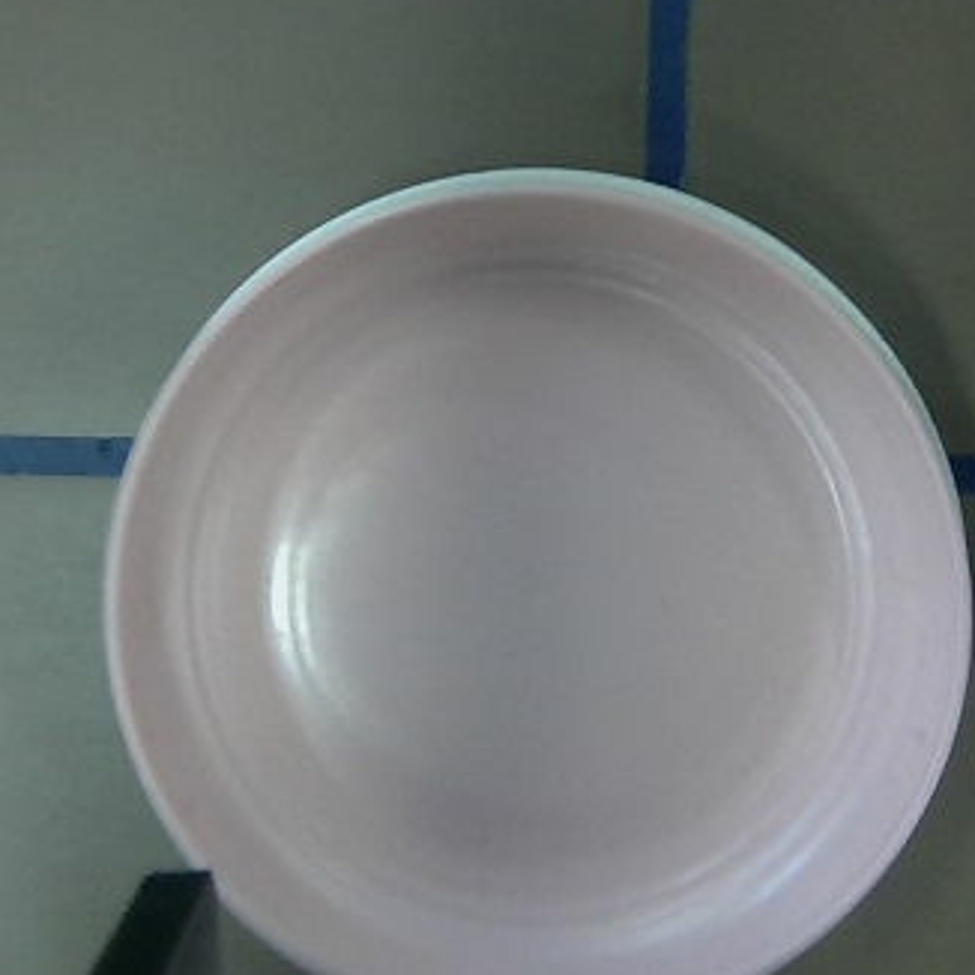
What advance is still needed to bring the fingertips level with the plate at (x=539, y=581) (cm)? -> ~20.8 centimetres
